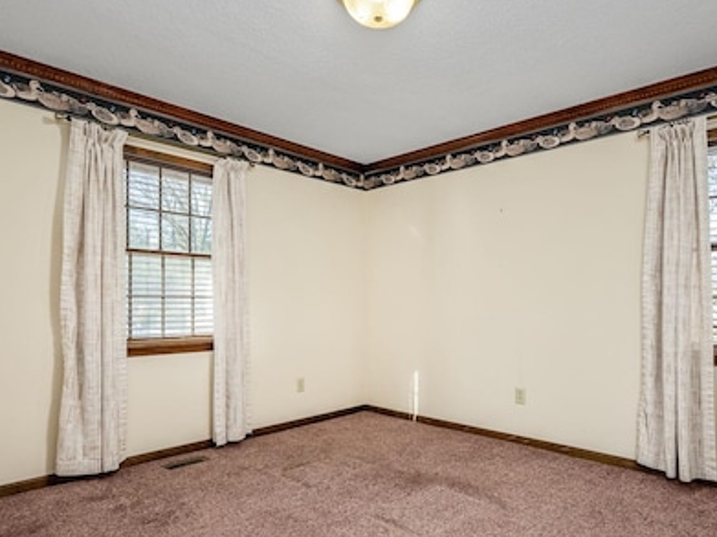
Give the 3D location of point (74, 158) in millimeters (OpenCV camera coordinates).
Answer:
(-1740, -662, 3253)

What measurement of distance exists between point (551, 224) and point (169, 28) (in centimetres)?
275

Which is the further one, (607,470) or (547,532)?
(607,470)

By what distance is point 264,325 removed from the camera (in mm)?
4252

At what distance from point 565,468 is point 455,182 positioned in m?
2.49

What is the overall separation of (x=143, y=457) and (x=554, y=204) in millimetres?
3477

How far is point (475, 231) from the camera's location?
13.7 ft

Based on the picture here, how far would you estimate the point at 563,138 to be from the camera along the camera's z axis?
3.62 m

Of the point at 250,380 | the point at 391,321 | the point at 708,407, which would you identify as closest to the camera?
the point at 708,407

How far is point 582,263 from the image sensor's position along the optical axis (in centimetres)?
347

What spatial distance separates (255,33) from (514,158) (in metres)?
2.19

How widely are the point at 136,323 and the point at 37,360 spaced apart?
650 millimetres

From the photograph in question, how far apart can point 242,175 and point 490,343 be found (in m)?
2.43

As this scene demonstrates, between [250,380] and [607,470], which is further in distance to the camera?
[250,380]

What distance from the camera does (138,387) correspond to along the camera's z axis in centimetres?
350

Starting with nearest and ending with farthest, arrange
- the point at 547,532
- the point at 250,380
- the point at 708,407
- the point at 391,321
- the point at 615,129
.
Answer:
the point at 547,532, the point at 708,407, the point at 615,129, the point at 250,380, the point at 391,321

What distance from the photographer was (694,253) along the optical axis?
2901mm

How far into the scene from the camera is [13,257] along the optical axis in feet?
10.0

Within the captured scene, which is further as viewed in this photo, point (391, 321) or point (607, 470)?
point (391, 321)

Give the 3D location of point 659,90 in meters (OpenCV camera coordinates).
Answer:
(1.93, -1.13, 3.12)

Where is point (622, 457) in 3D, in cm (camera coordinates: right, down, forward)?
(180, 129, 315)

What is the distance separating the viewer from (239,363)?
389 centimetres

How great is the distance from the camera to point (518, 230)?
3878 mm
